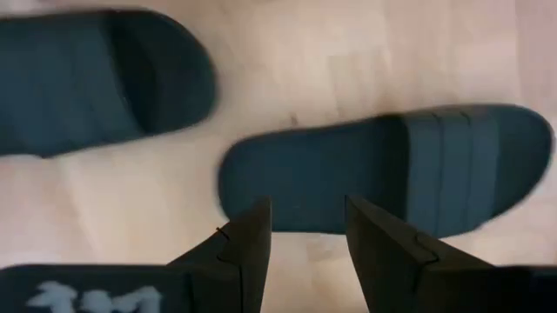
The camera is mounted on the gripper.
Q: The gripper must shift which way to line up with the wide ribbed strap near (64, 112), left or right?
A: Left, as far as I can tell.
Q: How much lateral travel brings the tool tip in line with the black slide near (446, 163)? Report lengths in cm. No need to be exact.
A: From here, 9 cm to the right.
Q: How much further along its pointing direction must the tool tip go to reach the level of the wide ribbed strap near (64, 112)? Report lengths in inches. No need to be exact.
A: Estimated 3 in.
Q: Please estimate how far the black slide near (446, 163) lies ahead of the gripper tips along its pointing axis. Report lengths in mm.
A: About 63 mm.
